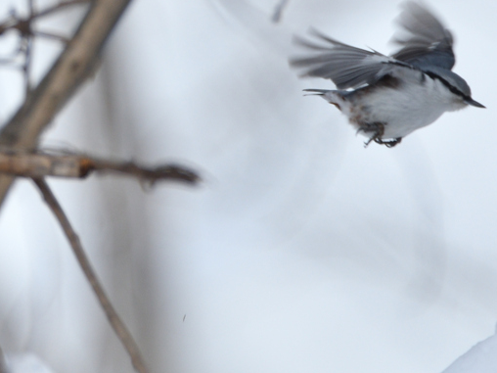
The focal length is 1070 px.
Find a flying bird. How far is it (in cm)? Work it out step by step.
Location: (389, 77)
Opposite edges: (299, 75), (466, 81)
Size in pixels = √((466 − 299)² + (81 − 75)²) = 167 px
True size ≈ 11.1 cm
Depth = focal length × true size / size in pixels = 1070 × 11.1 / 167 = 71.1 cm
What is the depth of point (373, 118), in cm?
73.0
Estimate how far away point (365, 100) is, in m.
0.73
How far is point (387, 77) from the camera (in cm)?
71.5
